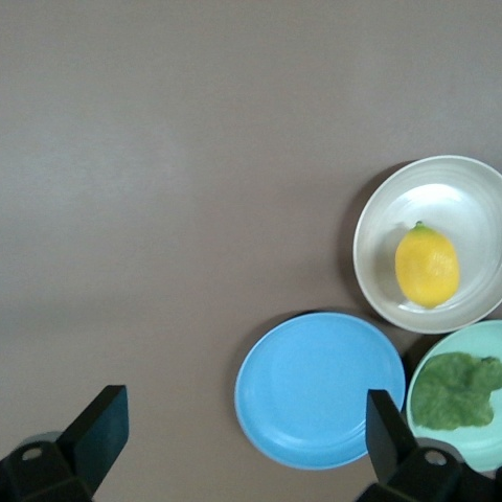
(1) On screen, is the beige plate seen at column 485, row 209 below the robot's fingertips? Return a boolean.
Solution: False.
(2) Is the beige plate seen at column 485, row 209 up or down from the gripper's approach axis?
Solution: Shift up.
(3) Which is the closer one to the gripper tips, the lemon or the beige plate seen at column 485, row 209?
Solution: Go with the lemon.
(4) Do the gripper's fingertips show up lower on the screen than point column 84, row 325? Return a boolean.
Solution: True.
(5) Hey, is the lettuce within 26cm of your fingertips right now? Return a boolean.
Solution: False
